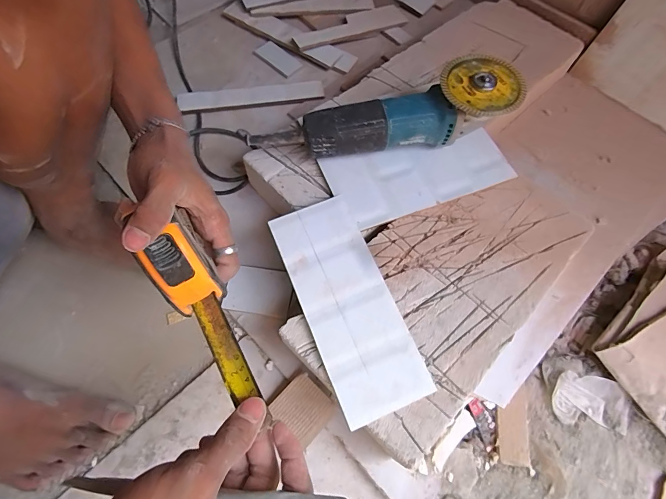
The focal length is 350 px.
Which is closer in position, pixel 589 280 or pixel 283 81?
pixel 589 280

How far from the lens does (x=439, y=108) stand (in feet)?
1.423

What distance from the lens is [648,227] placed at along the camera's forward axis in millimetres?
561

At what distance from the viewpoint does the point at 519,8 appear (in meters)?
0.636

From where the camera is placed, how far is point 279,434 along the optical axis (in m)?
0.251

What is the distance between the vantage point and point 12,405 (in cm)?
37.8

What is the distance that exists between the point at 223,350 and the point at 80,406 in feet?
0.830

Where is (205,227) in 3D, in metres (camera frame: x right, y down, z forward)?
(-0.117, -0.020, 0.323)

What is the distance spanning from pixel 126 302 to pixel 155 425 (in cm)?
16.7

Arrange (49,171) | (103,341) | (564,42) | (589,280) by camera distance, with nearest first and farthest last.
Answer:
(49,171) < (103,341) < (589,280) < (564,42)

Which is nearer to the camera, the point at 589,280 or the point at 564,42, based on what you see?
the point at 589,280

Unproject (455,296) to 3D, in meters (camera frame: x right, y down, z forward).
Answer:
(0.146, 0.056, 0.419)

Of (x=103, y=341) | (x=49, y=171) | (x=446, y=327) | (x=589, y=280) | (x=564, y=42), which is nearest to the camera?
(x=49, y=171)

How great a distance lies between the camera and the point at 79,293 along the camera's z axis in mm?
481

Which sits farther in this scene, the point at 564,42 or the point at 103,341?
the point at 564,42

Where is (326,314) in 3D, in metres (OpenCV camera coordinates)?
(-0.007, 0.072, 0.391)

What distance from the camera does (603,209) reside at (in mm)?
569

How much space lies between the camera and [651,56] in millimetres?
587

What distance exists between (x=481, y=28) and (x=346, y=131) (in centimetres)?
39.1

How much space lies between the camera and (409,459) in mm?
350

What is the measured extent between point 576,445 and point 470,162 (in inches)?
18.82

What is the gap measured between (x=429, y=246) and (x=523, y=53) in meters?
0.411

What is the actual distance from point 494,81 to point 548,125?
0.284 meters
